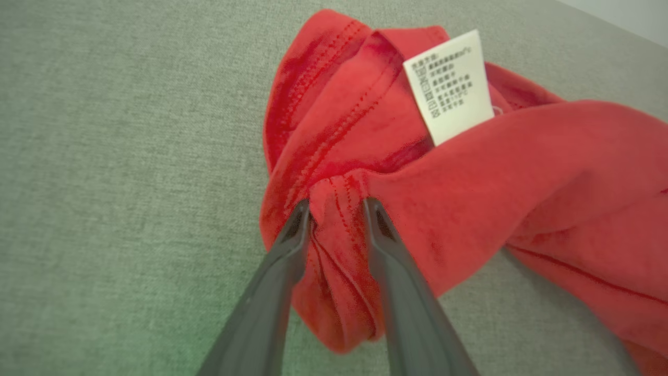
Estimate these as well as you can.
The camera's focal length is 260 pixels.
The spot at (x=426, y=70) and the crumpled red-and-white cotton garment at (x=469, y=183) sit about 0.05 m from each other.
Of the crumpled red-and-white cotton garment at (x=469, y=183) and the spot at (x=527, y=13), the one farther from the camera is the spot at (x=527, y=13).
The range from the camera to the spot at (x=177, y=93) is 0.11 m.
